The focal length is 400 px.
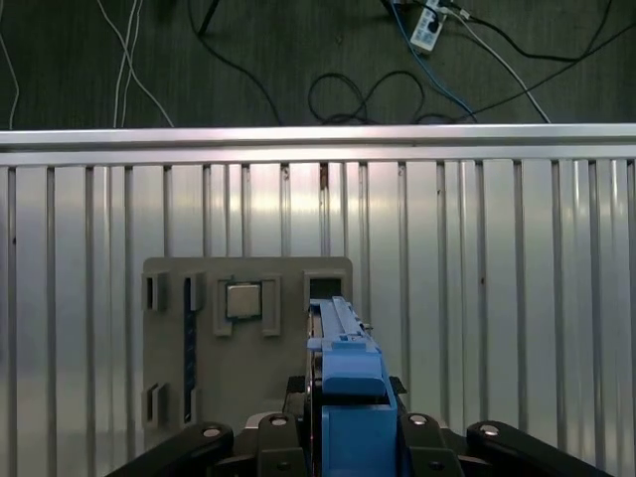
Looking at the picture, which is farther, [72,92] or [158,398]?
[72,92]

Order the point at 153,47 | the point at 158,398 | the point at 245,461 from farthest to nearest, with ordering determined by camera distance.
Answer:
the point at 153,47, the point at 158,398, the point at 245,461

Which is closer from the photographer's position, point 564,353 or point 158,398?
point 158,398

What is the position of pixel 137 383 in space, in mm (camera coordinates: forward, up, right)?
(397, -142, -180)

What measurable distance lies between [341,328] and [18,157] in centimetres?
41.2

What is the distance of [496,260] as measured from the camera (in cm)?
40.3

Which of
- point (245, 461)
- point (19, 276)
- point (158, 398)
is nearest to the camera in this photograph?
point (245, 461)

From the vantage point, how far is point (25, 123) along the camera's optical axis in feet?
4.112

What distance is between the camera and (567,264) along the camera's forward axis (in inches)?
15.85

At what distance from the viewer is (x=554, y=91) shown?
4.165 ft

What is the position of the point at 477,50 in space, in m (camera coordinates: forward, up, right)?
(1.261, 0.622, 0.522)

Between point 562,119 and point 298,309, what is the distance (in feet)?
4.220

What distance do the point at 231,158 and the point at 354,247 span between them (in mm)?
155

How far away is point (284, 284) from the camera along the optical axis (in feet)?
1.279

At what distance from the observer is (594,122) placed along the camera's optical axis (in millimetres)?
1265

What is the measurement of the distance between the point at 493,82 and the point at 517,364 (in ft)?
3.723

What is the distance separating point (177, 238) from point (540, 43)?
1.394 meters

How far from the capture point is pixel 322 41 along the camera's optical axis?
125.2 cm

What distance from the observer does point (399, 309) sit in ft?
1.313

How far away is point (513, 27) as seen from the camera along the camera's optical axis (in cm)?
127.0

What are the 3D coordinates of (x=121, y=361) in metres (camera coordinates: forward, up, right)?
(0.397, -0.120, -0.197)

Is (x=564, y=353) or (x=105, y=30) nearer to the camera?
(x=564, y=353)

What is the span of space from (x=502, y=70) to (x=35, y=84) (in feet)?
4.947
